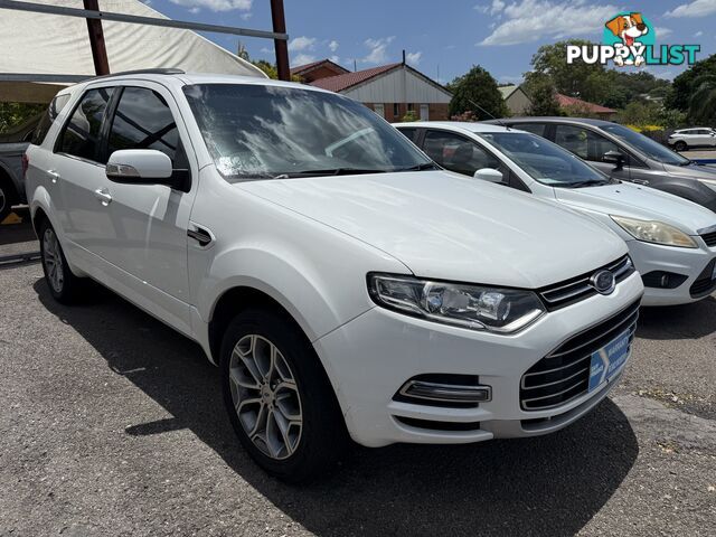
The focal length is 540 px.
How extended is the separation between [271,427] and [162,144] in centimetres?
165

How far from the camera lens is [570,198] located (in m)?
4.61

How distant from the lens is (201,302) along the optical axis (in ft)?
8.43

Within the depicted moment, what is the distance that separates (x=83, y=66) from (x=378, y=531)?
10.1 m

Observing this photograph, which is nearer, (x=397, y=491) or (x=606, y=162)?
(x=397, y=491)

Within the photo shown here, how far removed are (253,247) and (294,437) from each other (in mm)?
812

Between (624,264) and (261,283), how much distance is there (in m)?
1.70

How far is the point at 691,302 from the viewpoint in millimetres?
4496

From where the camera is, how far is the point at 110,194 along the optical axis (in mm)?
3232

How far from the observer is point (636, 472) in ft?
8.23

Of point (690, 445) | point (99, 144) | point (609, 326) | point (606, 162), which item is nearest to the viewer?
point (609, 326)

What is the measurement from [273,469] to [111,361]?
1.82 meters

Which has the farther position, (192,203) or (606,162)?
(606,162)

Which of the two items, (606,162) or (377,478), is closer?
(377,478)

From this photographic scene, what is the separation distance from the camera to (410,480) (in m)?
2.44

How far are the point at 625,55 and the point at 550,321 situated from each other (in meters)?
41.7

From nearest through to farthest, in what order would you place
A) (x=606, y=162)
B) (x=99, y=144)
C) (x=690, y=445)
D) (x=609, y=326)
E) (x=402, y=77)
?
1. (x=609, y=326)
2. (x=690, y=445)
3. (x=99, y=144)
4. (x=606, y=162)
5. (x=402, y=77)

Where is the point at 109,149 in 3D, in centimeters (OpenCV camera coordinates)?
(-160, -76, 347)

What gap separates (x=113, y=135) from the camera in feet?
11.3

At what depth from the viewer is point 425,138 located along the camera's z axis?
18.4ft

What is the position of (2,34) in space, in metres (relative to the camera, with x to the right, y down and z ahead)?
(-6.15, -4.06, 9.36)

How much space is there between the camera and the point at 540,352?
1907 mm

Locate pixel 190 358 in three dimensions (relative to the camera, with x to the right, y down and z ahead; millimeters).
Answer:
(-1142, 615, 3691)
